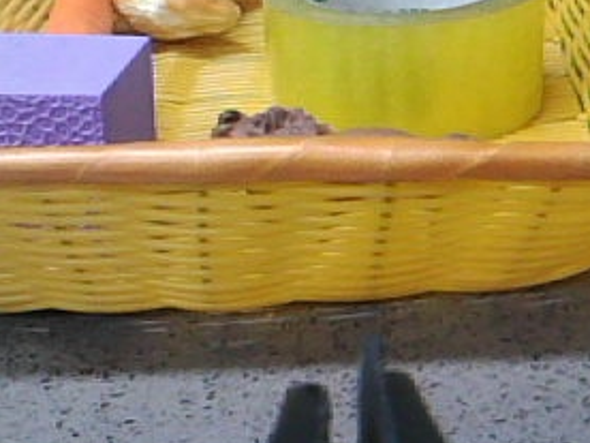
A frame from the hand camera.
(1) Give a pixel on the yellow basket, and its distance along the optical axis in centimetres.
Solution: 300,230, 26.5 cm
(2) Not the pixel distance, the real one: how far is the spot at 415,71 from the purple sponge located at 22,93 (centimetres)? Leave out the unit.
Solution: 14.4
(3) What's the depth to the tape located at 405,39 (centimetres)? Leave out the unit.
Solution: 36.2
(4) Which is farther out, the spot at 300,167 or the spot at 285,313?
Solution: spot at 285,313
